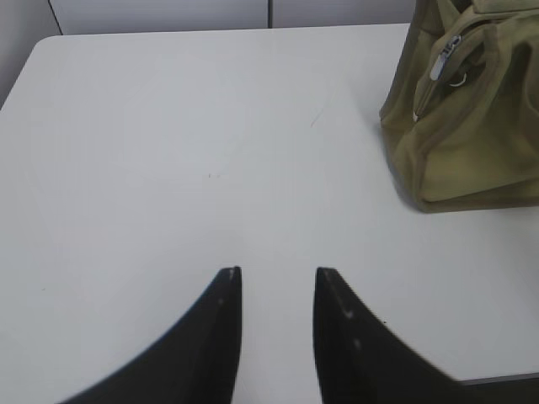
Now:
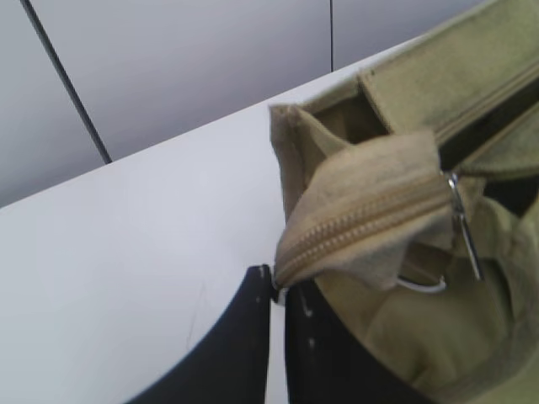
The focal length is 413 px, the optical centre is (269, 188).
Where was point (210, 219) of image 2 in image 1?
[337, 67]
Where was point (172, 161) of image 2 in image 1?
[322, 30]
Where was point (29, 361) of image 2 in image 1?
[220, 94]
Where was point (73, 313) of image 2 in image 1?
[246, 83]
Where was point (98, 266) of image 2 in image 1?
[264, 67]
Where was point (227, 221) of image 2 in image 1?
[347, 71]
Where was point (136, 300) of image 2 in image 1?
[282, 89]
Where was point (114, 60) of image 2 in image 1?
out of view
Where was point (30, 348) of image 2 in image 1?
[221, 90]
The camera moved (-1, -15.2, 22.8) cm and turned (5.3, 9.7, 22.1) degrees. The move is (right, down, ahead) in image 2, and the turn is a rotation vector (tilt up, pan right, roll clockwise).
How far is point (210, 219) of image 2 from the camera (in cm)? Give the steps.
Match in image 1: (337, 67)
Lens distortion: small
Corrected for the turn = (337, 67) rotated by (-5.3, -9.7, -22.1) degrees = (226, 104)
Parallax in y = 104 - 219 = -115 px
Pixels from centre = 104 - 188 = -84 px
Depth = (focal length * move down - pixels from centre * move ahead) / parallax = (413 * (-15.2) - (-84) * 22.8) / (-115) = (-6277.6 - (-1915.2)) / (-115) = -4362.4 / (-115) = 37.9 cm
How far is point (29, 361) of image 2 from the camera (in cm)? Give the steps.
Match in image 1: (220, 94)
Lens distortion: small
Corrected for the turn = (220, 94) rotated by (-5.3, -9.7, -22.1) degrees = (124, 169)
Parallax in y = 169 - 361 = -192 px
Pixels from centre = 169 - 188 = -19 px
Depth = (focal length * move down - pixels from centre * move ahead) / parallax = (413 * (-15.2) - (-19) * 22.8) / (-192) = (-6277.6 - (-433.2)) / (-192) = -5844.4 / (-192) = 30.4 cm
